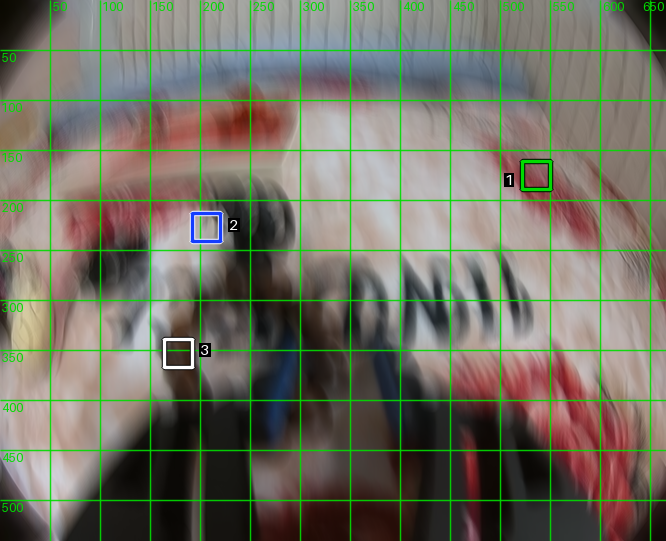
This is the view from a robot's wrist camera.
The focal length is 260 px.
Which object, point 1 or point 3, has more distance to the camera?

point 1

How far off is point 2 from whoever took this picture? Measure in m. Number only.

0.182

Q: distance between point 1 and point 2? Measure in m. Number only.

0.520

